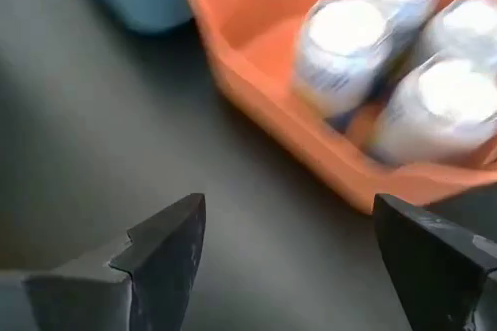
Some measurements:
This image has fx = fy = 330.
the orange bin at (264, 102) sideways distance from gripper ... Left by 0.6 centimeters
